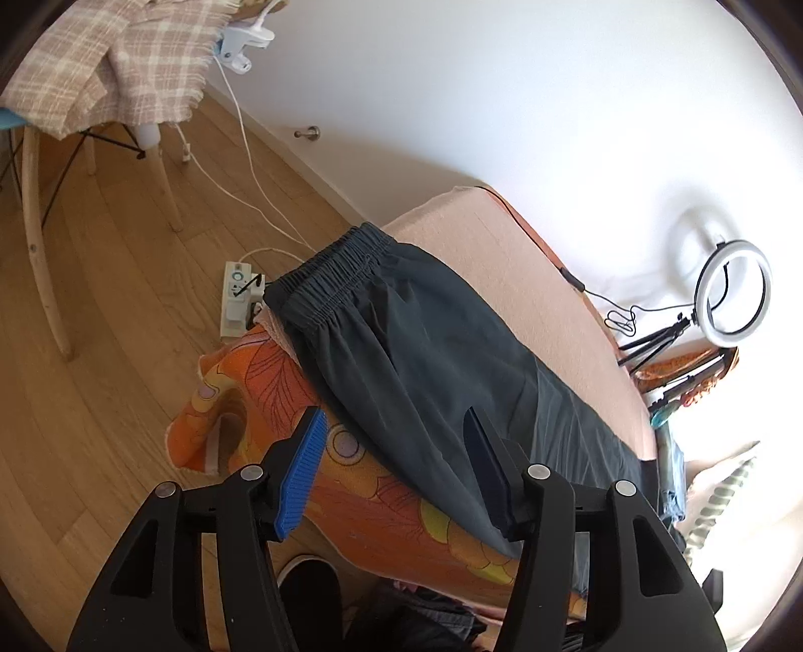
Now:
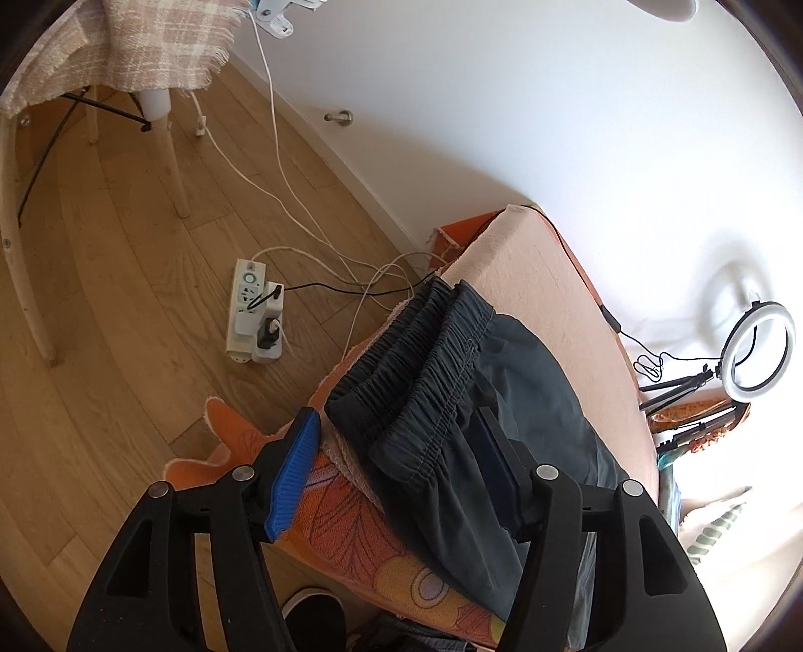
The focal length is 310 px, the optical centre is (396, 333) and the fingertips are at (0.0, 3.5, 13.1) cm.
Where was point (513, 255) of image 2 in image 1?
[444, 217]
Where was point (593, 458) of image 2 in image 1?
[533, 375]
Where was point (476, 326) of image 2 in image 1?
[374, 247]
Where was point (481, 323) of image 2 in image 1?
[378, 246]
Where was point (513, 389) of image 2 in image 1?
[420, 300]
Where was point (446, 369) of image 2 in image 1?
[342, 267]
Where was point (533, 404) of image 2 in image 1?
[448, 317]
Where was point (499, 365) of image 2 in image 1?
[401, 278]
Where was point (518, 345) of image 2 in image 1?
[417, 263]
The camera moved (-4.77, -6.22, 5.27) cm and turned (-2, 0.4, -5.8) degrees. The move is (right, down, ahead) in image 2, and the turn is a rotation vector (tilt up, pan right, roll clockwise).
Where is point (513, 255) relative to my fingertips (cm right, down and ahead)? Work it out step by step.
Match in image 1: (444, 217)
Lens distortion: too large to triangulate
Depth ≈ 28.0 cm
Right of the camera ≈ 11.4 cm
Down from the camera ≈ -7.6 cm
Offset = (right, down, depth) - fingertips = (11.4, -7.6, 28.0) - (0.0, 3.5, 13.1) = (11.4, -11.1, 14.9) cm
Between the fingers? no
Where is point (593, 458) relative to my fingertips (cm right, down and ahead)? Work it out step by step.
Match in image 1: (533, 375)
Lens distortion: too large to triangulate
Depth ≈ 19.7 cm
Right of the camera ≈ 15.9 cm
Down from the camera ≈ 10.1 cm
Offset = (right, down, depth) - fingertips = (15.9, 10.1, 19.7) - (0.0, 3.5, 13.1) = (15.9, 6.6, 6.6) cm
Between the fingers? no
